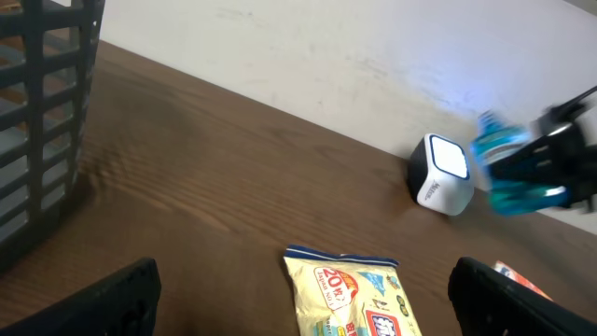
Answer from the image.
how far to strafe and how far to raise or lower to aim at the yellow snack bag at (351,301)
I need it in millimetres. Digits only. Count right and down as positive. (+43, +139)
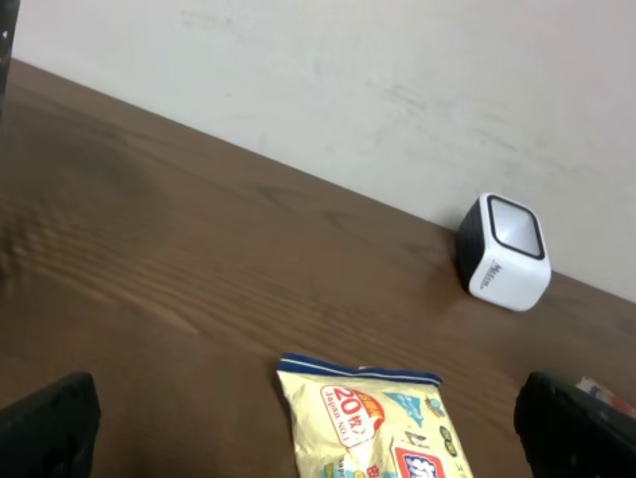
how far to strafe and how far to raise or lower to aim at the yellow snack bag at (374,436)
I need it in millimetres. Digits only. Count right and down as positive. (+43, +139)
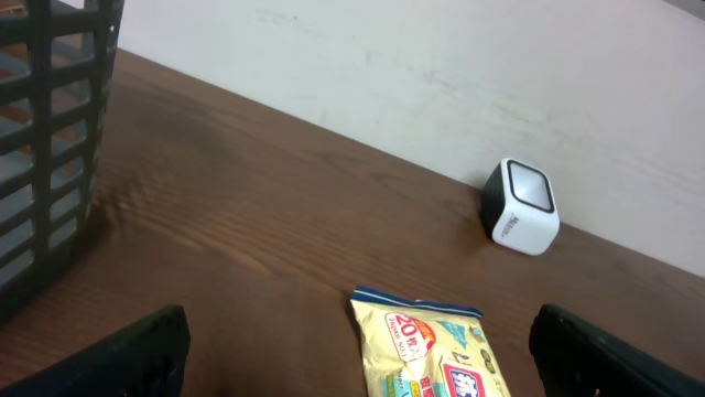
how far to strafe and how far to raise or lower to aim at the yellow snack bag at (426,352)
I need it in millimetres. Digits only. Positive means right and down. (+53, +142)
